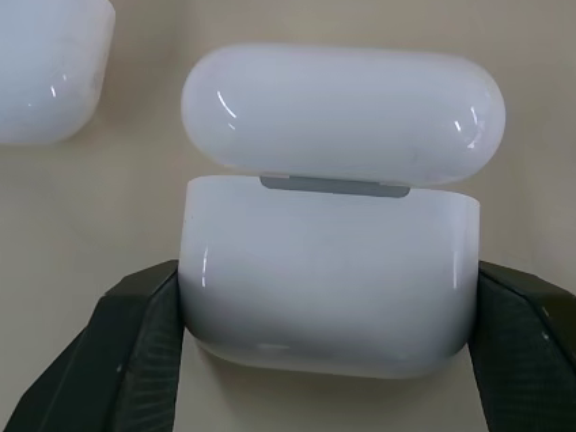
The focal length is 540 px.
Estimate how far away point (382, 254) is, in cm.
8.3
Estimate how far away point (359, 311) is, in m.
0.082
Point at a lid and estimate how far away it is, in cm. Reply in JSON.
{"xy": [387, 117], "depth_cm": 7.6}
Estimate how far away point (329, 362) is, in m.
0.086
